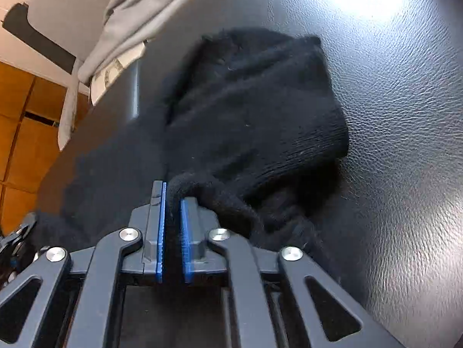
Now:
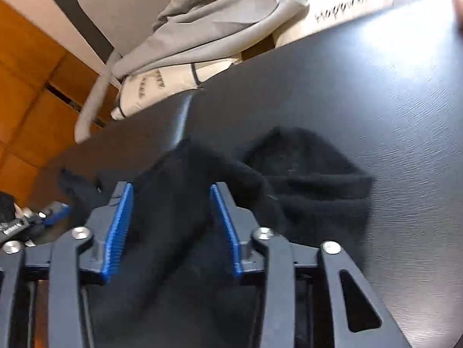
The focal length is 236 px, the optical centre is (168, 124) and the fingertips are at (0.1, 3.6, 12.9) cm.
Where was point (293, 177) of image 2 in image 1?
[232, 69]
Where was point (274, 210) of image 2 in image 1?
[217, 108]
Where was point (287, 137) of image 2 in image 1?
[216, 39]
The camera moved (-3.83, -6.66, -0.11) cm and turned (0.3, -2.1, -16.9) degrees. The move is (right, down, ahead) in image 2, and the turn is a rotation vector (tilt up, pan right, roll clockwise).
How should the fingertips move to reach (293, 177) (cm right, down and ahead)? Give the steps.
In image 1: (232, 69)
Lens distortion: too large to triangulate
Depth ≈ 17.5 cm
Right of the camera ≈ 10.5 cm
Down from the camera ≈ 4.4 cm
Offset = (right, down, depth) - fingertips = (10.5, 4.4, 17.5) - (0.1, 3.6, 12.9) = (10.4, 0.8, 4.6) cm
Is that point where the fingertips would close? no
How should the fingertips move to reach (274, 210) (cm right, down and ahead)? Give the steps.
In image 1: (217, 108)
Lens distortion: too large to triangulate
Depth ≈ 16.5 cm
Right of the camera ≈ 8.4 cm
Down from the camera ≈ 6.7 cm
Offset = (right, down, depth) - fingertips = (8.4, 6.7, 16.5) - (0.1, 3.6, 12.9) = (8.3, 3.1, 3.6) cm
Is that point where the fingertips would close? no
